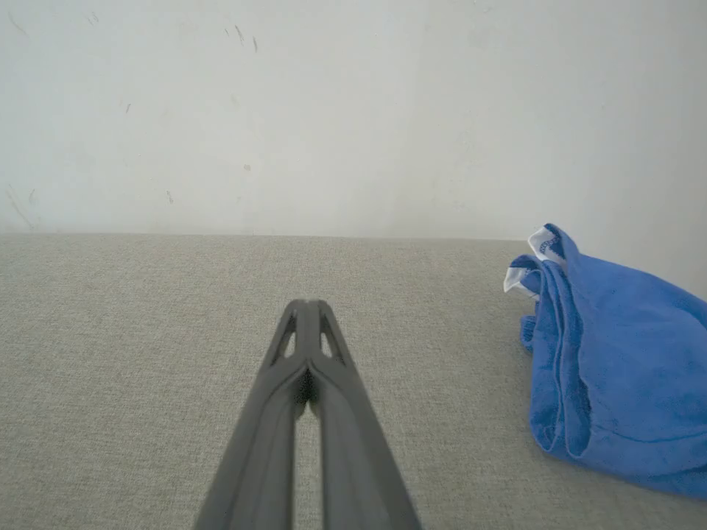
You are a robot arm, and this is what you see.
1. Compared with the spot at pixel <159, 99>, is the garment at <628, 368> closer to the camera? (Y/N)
Y
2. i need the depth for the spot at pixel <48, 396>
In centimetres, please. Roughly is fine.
20 centimetres
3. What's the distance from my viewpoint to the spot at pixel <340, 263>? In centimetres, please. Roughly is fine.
37 centimetres
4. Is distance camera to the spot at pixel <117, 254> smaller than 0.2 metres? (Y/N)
N
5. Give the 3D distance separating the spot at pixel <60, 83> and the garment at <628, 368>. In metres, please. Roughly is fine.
0.66 metres
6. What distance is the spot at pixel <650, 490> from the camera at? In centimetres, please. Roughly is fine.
21 centimetres
